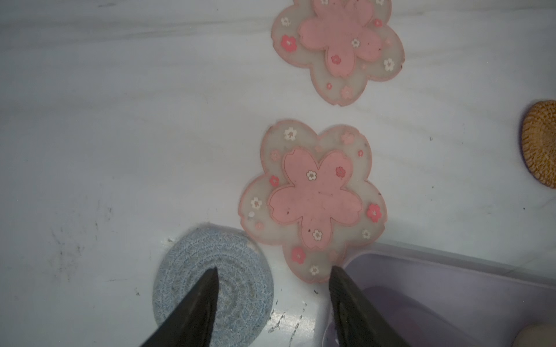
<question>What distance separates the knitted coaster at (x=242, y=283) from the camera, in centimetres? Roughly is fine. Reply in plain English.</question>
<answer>The estimated depth of the knitted coaster at (x=242, y=283) from the camera is 18 centimeters.</answer>
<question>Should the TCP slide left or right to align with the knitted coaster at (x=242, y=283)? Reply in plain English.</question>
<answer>Measured against the claw, the knitted coaster at (x=242, y=283) lies left.</answer>
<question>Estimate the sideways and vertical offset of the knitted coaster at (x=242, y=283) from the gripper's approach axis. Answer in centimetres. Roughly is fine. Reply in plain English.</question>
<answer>To line the gripper up with the knitted coaster at (x=242, y=283) in its own frame, it should move 3 centimeters left and 9 centimeters down.</answer>
